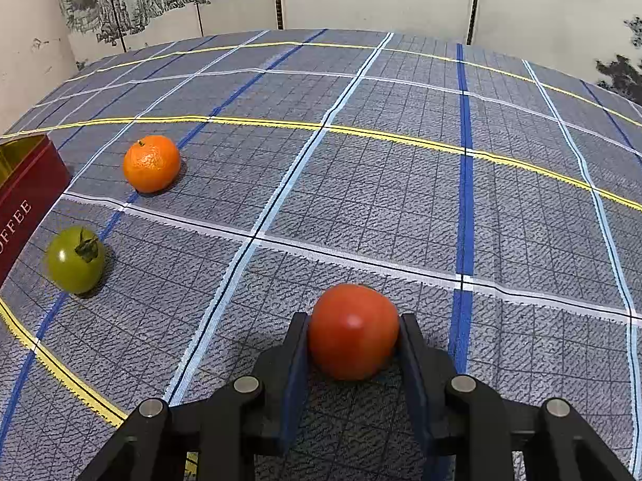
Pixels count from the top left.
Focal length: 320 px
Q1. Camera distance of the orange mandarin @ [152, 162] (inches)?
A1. 6.5 in.

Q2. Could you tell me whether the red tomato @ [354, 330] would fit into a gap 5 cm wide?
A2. Yes.

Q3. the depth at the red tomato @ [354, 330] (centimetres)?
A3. 9.8 cm.

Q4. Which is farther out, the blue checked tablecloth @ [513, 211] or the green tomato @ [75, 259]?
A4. The blue checked tablecloth.

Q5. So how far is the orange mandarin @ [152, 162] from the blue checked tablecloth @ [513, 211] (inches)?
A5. 8.6 in.

